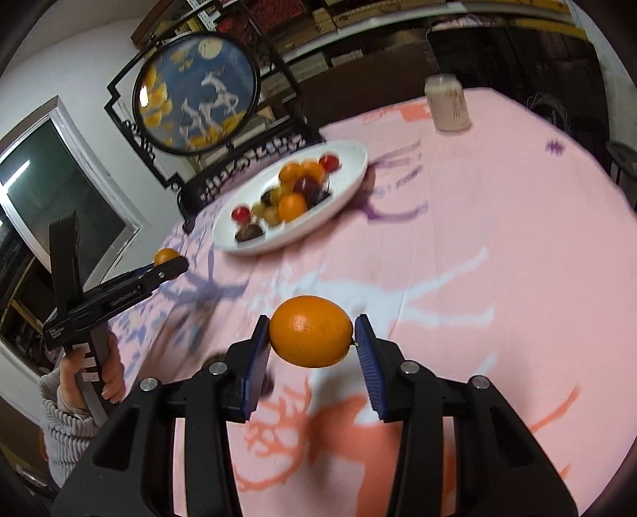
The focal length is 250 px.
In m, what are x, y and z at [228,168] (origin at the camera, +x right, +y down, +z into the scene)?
(-0.207, -0.217, 0.529)

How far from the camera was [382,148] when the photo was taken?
1.179 feet

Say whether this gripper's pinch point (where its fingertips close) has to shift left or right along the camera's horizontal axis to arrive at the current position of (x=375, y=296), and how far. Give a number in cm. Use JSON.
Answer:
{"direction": "right", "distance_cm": 4.7}

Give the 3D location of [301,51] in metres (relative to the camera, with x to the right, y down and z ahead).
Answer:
(-0.068, -0.991, 0.847)

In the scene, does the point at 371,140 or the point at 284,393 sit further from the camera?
the point at 371,140

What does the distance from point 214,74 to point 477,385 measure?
1.992 feet

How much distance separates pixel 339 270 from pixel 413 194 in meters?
0.121

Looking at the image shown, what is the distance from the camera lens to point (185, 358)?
24.1cm

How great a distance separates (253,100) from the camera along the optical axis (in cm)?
43.9

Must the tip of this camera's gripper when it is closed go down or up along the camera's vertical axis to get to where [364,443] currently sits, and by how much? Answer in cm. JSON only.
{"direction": "down", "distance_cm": 7.5}

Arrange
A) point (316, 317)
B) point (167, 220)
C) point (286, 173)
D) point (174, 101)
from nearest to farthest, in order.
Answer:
1. point (316, 317)
2. point (286, 173)
3. point (174, 101)
4. point (167, 220)

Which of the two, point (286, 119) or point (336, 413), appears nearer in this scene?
point (336, 413)

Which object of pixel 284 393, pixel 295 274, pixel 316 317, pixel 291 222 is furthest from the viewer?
pixel 291 222

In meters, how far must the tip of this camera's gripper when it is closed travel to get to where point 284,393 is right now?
0.079

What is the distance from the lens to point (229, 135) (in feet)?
1.560

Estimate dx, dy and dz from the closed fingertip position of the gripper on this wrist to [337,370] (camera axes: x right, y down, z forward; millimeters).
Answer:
(14, 42, 33)

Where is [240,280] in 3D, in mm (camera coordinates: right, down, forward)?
(-92, 25, 290)

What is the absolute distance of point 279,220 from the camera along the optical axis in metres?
0.315

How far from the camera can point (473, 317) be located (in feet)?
0.449

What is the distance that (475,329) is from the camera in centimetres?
13.1

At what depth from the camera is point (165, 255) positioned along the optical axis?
233 mm

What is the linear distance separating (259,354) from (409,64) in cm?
118.6

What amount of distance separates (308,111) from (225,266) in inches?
41.82

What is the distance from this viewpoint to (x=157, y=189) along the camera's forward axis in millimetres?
1223

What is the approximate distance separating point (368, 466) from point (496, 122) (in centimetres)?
46.4

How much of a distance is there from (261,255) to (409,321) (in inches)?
7.98

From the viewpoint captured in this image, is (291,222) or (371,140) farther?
(371,140)
